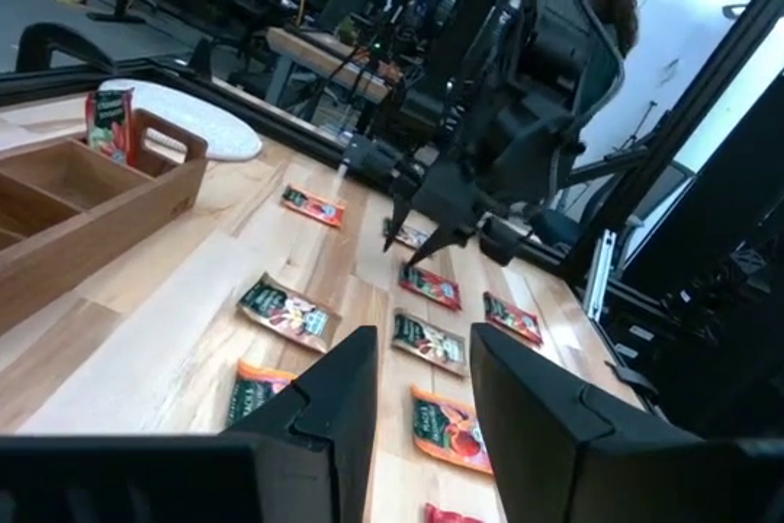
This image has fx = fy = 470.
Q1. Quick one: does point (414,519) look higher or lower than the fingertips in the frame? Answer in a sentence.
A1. In the frame, point (414,519) appears lower than the fingertips.

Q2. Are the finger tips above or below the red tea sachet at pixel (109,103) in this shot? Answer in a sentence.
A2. In the shot, the finger tips are below the red tea sachet at pixel (109,103).

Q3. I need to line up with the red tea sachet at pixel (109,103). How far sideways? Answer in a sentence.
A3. The left/right displacement of the red tea sachet at pixel (109,103) relative to the tool tip is 23.0 cm to the left.

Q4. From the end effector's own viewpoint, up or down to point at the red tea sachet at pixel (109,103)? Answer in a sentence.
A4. For the jaws to point directly at the red tea sachet at pixel (109,103), the camera frame direction is up.

